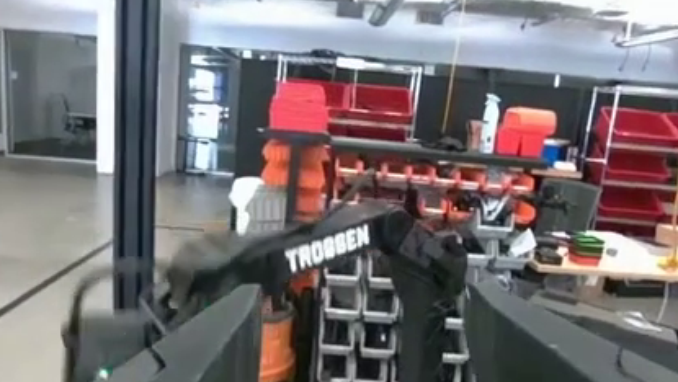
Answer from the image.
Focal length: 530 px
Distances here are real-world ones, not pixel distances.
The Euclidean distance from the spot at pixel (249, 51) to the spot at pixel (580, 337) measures 5.43 m.
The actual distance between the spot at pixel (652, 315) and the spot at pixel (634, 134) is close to 1.63 m.
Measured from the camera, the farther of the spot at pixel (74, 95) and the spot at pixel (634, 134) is the spot at pixel (74, 95).
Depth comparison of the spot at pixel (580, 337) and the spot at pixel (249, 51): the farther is the spot at pixel (249, 51).
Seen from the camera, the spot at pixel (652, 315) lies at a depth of 3.69 m.
